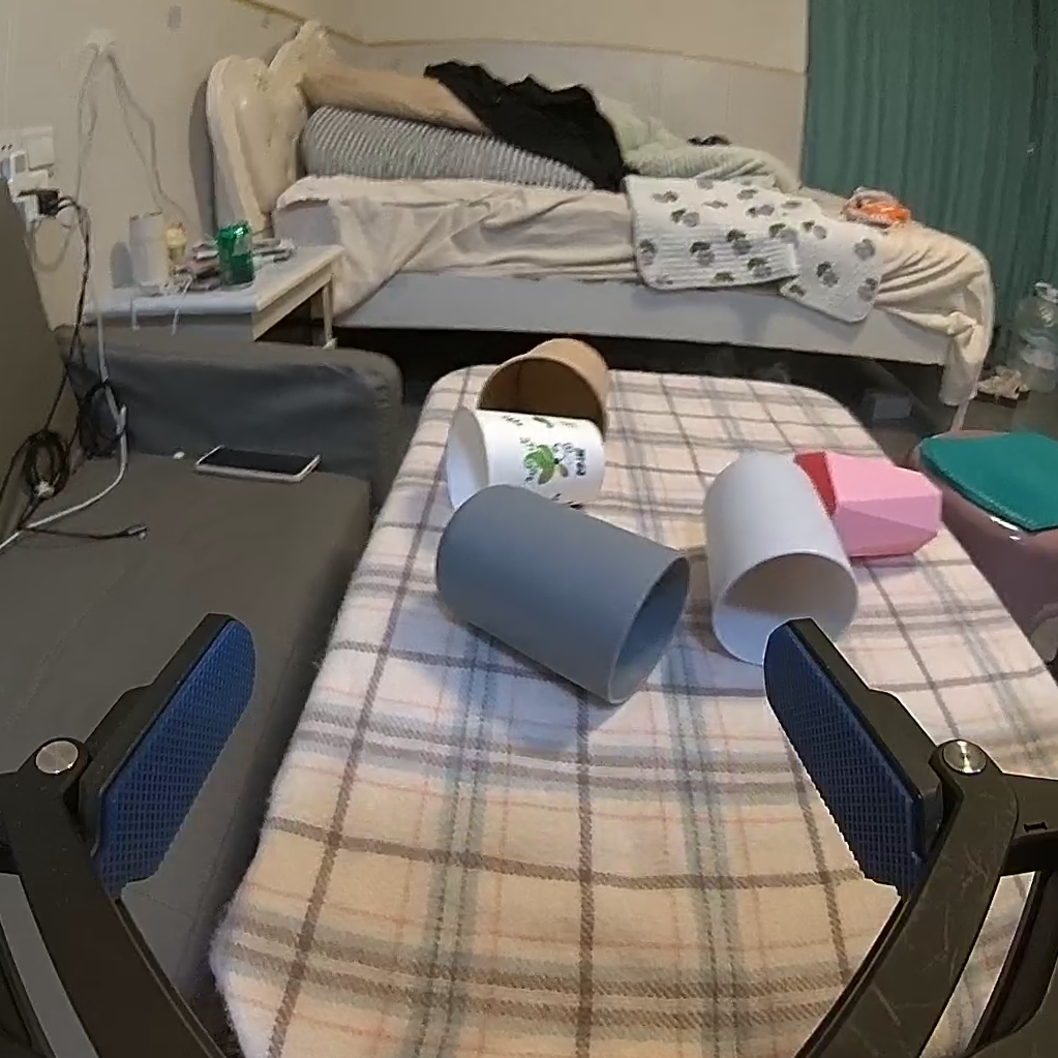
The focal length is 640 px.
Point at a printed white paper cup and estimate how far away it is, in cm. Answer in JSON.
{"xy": [531, 459], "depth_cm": 36.3}
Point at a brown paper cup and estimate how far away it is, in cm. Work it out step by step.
Pixel: (547, 381)
Edge pixels: (497, 368), (609, 389)
Span in the image = √((609 - 497)² + (389 - 368)²) = 114 px
Physical span ≈ 7.7 cm
Depth = focal length · physical span / span in the image = 640 · 7.7 / 114 = 43.2 cm
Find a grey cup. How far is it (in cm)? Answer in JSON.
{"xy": [555, 599], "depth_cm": 25.1}
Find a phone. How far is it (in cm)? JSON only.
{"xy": [255, 461], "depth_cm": 83.0}
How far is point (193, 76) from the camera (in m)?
1.226
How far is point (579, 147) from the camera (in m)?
1.578
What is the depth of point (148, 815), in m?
0.065
